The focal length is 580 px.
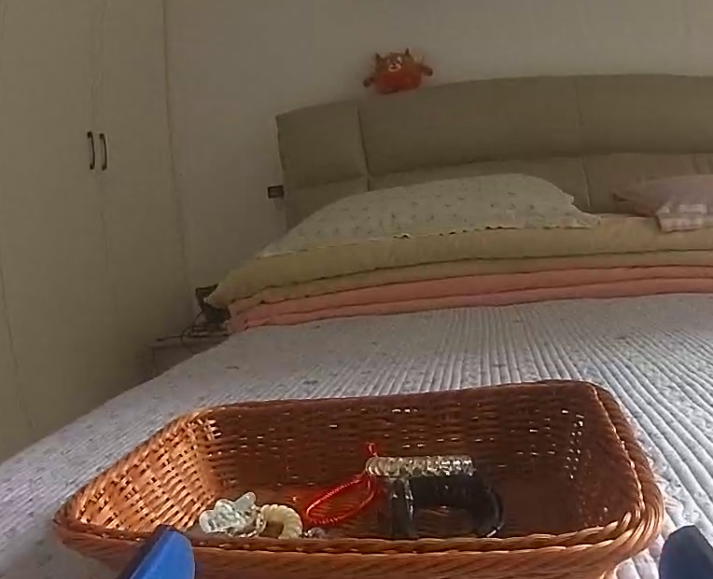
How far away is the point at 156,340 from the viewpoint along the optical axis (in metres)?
1.923

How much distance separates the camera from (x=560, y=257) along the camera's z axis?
3.741 feet

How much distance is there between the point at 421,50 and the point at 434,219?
944 mm

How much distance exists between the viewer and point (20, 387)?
4.342 ft

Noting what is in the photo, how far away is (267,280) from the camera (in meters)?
1.288

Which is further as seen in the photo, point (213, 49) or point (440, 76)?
point (213, 49)

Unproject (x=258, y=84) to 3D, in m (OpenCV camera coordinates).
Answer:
(-0.375, -0.771, 2.045)

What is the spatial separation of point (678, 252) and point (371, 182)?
3.272 feet

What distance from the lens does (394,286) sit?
121.0cm

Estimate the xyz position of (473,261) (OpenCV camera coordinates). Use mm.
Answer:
(242, -61, 1189)

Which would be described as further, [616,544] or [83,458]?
[83,458]

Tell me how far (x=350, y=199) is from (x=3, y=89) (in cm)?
103.9

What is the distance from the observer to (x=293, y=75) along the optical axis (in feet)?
6.591

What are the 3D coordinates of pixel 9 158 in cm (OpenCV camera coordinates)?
(-95.5, -39.0, 135.1)

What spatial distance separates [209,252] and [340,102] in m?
0.755

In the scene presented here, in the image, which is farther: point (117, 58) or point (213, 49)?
point (213, 49)

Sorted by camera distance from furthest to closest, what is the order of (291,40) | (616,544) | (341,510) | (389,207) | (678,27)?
1. (291,40)
2. (678,27)
3. (389,207)
4. (341,510)
5. (616,544)

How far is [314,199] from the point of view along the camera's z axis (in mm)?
1881

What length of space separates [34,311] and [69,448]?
40.40 inches

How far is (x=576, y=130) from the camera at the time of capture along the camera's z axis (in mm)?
1641

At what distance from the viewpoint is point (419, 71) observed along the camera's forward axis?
6.115 feet

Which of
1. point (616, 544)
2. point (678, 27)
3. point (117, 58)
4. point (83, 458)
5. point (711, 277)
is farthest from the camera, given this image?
point (117, 58)

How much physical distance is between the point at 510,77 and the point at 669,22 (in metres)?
0.633
